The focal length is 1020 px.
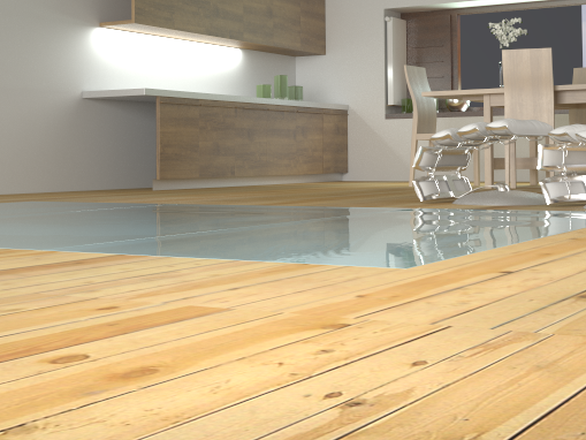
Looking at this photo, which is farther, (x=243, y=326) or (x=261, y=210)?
(x=261, y=210)

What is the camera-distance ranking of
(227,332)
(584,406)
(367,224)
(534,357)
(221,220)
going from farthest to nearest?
(221,220)
(367,224)
(227,332)
(534,357)
(584,406)

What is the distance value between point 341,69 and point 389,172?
1220mm

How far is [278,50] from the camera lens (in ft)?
33.7

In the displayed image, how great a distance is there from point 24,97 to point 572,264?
241 inches

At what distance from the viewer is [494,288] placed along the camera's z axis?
6.27ft

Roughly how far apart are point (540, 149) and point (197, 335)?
12.1 feet

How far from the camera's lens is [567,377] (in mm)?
1148

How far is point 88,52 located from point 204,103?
104 cm

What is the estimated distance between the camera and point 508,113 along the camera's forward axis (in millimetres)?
7342

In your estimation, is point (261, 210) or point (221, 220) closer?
point (221, 220)

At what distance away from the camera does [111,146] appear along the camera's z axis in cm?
856

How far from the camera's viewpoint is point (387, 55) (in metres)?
10.5

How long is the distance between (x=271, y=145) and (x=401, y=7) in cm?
215

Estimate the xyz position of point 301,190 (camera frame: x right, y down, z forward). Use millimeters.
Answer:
(62, -224, 7747)

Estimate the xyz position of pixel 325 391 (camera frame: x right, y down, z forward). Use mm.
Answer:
(35, 179, 1102)

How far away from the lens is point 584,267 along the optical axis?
2238mm

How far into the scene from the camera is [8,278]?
2.19m

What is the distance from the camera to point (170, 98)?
820cm

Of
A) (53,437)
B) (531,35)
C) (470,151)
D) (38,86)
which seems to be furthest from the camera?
(531,35)

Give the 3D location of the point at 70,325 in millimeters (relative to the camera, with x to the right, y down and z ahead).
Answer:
(-331, 155, 1561)

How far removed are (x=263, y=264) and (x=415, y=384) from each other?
1.29m

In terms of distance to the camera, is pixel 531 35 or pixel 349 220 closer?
pixel 349 220
